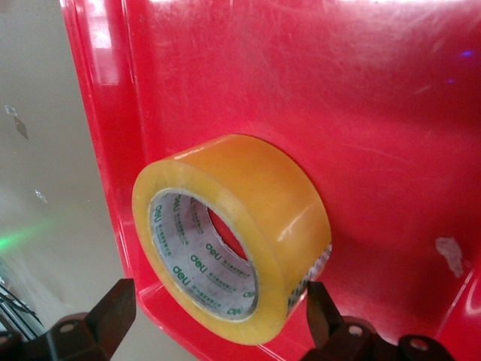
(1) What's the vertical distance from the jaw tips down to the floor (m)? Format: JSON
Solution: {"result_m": 0.045}
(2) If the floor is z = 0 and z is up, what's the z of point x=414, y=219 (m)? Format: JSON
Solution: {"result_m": 0.000}
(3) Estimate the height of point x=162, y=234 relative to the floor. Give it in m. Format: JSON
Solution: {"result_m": 0.043}
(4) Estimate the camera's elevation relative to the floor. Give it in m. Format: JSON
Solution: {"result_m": 0.136}
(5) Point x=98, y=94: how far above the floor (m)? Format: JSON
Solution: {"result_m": 0.027}
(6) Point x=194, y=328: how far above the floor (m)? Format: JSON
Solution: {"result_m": 0.017}
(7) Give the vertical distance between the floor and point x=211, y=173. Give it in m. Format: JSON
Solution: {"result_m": 0.051}
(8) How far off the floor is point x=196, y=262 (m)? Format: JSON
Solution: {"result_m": 0.032}
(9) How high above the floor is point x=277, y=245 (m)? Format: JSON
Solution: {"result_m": 0.049}
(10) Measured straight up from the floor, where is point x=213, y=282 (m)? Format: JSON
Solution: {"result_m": 0.036}
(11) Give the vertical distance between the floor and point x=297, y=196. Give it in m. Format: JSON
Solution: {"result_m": 0.021}
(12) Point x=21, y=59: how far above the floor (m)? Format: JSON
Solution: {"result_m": 0.000}
